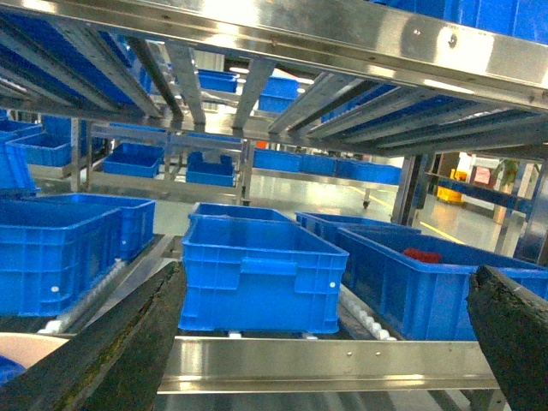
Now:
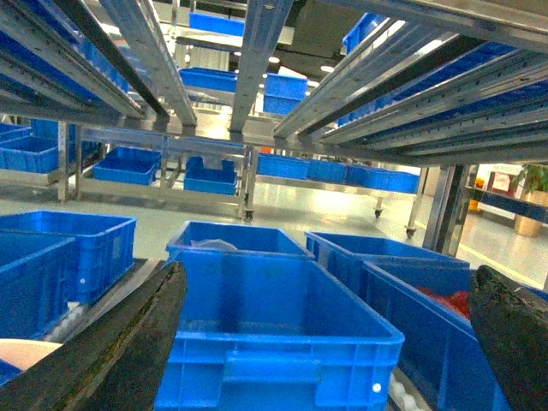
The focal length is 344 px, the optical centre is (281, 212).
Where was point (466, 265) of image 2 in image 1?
[418, 232]
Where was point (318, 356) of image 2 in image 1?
[295, 261]
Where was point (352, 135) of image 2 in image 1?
[330, 131]
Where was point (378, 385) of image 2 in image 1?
[333, 283]
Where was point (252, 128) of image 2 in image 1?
[251, 126]
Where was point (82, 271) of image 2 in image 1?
[124, 234]
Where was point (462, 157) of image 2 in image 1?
[418, 147]
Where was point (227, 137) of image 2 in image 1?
[230, 133]
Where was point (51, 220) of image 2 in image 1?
[87, 201]
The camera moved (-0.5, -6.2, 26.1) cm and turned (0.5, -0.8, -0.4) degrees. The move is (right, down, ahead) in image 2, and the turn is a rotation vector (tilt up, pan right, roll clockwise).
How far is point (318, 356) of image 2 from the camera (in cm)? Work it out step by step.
Match in image 1: (295, 261)
Lens distortion: small
Without the rotation = (295, 261) rotated by (-0.5, 0.8, 0.4) degrees = (299, 264)
Parallax in y = 264 − 356 = -92 px
Pixels from centre = 264 − 212 = 52 px
Depth = (focal length × move down − pixels from centre × move ahead) ÷ parallax = (344 × (-6.2) − 52 × 26.1) ÷ (-92) = (-2132.8 − 1357.2) ÷ (-92) = -3490 ÷ (-92) = 37.9 cm
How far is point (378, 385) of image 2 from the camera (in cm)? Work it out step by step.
Match in image 1: (333, 283)
Lens distortion: small
Without the rotation = (333, 283) rotated by (-0.5, 0.8, 0.4) degrees = (338, 287)
Parallax in y = 287 − 385 = -98 px
Pixels from centre = 287 − 212 = 75 px
Depth = (focal length × move down − pixels from centre × move ahead) ÷ parallax = (344 × (-6.2) − 75 × 26.1) ÷ (-98) = (-2132.8 − 1957.5) ÷ (-98) = -4090.3 ÷ (-98) = 41.7 cm
